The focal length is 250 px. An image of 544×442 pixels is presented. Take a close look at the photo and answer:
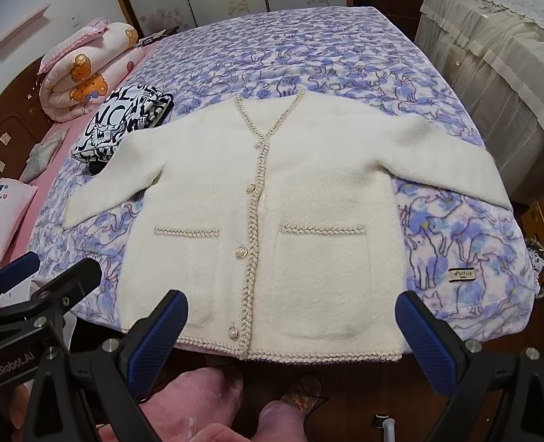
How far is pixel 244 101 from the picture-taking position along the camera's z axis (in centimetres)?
64.3

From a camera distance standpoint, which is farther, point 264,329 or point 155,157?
point 155,157

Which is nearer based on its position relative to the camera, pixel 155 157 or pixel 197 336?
pixel 197 336

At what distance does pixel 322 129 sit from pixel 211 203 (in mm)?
295

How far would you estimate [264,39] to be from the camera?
91.7 centimetres

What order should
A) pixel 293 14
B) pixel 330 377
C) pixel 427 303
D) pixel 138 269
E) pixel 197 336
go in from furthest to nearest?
1. pixel 293 14
2. pixel 330 377
3. pixel 138 269
4. pixel 197 336
5. pixel 427 303

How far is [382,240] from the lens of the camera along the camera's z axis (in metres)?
0.389

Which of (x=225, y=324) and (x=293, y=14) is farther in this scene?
(x=293, y=14)

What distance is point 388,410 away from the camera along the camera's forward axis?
0.638m

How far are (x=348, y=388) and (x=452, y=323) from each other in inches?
22.73

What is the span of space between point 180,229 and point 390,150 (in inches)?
17.91

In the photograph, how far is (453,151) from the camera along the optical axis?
442 mm

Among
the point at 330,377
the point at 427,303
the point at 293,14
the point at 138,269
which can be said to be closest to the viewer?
the point at 427,303

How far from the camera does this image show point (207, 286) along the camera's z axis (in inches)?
16.13

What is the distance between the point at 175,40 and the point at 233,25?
16.02 inches

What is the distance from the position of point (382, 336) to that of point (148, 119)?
0.786 meters

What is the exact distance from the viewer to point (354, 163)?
455mm

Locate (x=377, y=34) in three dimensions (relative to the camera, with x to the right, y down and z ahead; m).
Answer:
(0.437, -0.807, 0.778)

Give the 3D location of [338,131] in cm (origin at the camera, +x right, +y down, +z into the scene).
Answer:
(14.7, -20.1, 51.8)

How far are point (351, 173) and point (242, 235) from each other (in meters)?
0.234

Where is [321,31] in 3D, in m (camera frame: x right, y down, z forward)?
(0.206, -0.868, 0.879)

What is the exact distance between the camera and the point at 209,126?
0.623 m

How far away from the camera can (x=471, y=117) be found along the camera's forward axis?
35.60 inches
